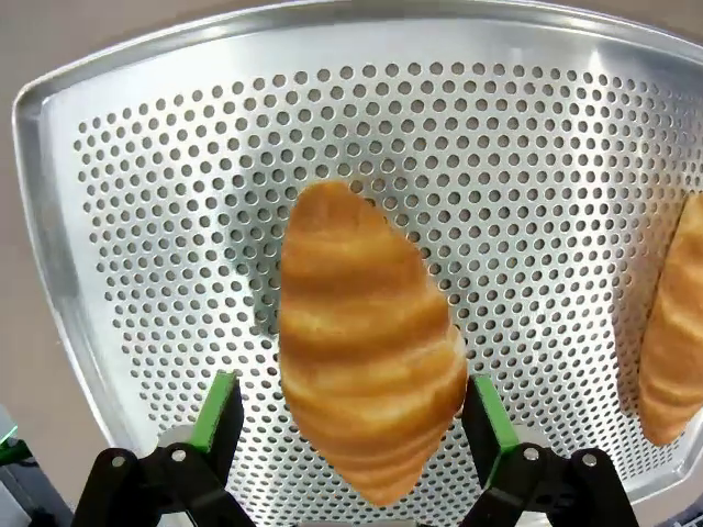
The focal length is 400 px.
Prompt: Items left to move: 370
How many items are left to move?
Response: 370 items

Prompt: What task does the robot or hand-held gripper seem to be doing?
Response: It seems to be about to pick up a piece of bread from a metal tray, or to have just set it down.

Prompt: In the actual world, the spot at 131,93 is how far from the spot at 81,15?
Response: around 5 cm

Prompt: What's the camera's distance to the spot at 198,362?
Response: around 17 cm

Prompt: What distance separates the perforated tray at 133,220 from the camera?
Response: around 15 cm

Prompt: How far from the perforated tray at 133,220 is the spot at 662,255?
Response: around 24 cm

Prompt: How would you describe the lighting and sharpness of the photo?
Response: The photo is well lit and fairly clear, with soft shadows on the metal surface.

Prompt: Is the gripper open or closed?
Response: The gripper is open, with a wide gap between its two fingers.

